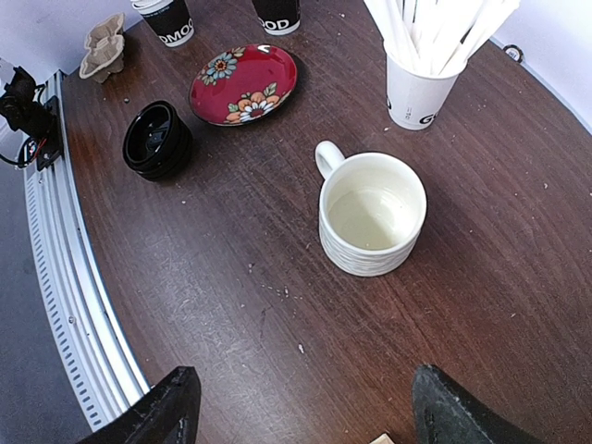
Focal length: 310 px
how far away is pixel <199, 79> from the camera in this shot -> 0.420 metres.
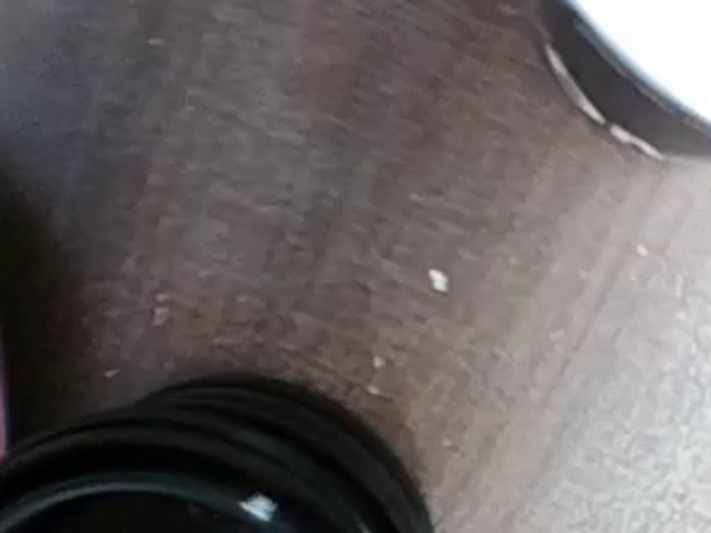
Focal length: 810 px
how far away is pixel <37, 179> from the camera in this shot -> 0.205 metres.
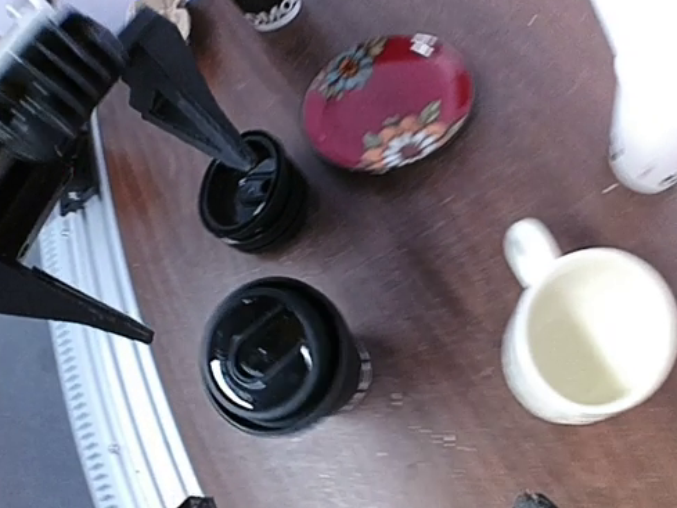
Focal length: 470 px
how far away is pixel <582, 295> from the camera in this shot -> 0.261 metres.
